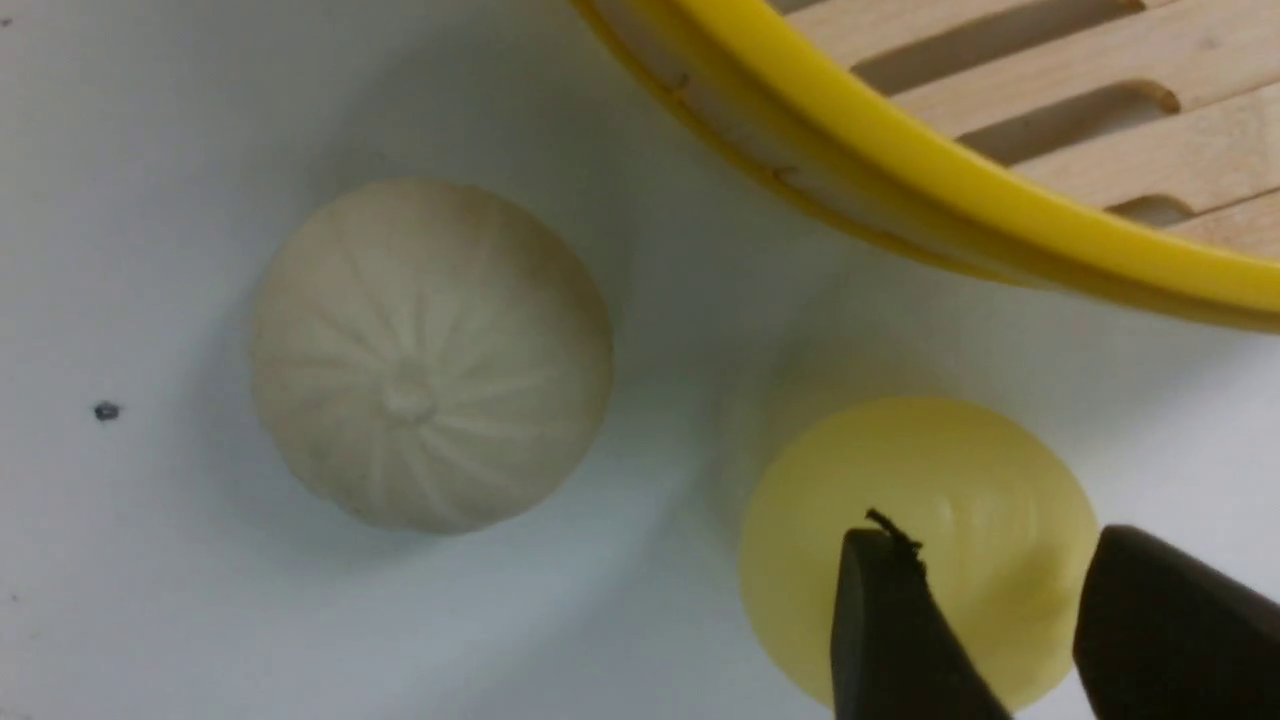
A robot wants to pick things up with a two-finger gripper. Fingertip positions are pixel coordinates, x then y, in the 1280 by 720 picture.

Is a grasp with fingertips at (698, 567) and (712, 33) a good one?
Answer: No

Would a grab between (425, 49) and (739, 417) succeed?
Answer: No

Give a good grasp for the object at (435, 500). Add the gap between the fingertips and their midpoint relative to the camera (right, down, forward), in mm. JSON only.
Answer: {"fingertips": [[284, 159], [613, 505]], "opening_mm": 73, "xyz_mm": [-29, -5, 140]}

